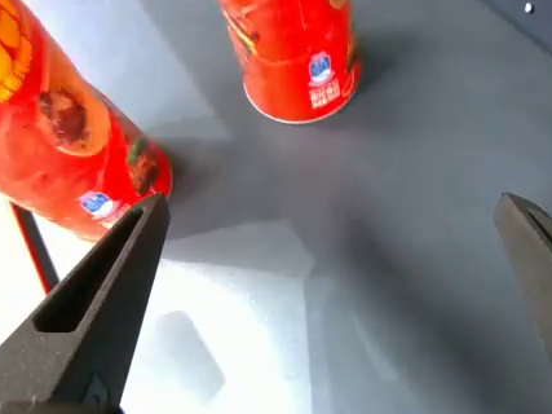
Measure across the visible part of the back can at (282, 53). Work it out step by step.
True span: about 5.9 cm
Endpoints: (238, 60), (354, 42)
Span in pixels = sqrt((354 - 238)^2 + (60 - 42)^2) = 117 px
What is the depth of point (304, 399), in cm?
18.9
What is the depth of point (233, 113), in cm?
25.1
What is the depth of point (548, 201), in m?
0.21
